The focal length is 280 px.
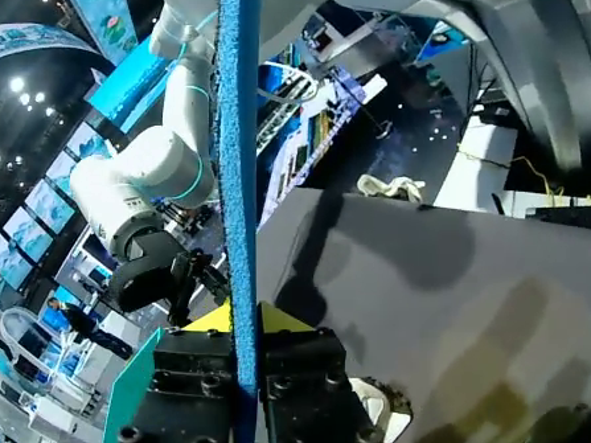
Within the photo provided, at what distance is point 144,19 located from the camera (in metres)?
3.915

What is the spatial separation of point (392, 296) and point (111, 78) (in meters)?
2.307

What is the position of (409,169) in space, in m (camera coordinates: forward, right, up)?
(1.803, 0.793, 0.340)

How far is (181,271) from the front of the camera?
0.973 feet

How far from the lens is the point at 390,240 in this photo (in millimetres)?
498

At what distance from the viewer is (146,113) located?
1880 mm

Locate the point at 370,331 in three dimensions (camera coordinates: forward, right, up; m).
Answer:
(0.401, 0.120, -0.170)

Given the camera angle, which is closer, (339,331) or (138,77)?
(339,331)

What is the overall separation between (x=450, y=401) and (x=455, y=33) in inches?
44.75

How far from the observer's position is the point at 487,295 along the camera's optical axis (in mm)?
290

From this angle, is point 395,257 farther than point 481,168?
No

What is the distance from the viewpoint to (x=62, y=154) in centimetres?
452.1

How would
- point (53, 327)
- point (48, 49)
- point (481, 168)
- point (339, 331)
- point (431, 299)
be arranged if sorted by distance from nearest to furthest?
1. point (431, 299)
2. point (339, 331)
3. point (481, 168)
4. point (48, 49)
5. point (53, 327)

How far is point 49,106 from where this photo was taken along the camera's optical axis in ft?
11.677

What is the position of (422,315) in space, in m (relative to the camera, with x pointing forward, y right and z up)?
(0.352, 0.181, -0.133)

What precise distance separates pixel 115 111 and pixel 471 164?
7.326ft

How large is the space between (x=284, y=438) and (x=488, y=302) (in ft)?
1.125

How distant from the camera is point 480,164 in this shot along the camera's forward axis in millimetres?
675

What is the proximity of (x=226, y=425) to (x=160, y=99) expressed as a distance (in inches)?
93.24

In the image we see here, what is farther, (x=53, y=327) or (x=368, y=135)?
(x=53, y=327)

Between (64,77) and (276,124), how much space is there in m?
4.574

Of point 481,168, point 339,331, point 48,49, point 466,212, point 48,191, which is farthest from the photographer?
point 48,191

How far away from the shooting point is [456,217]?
405mm
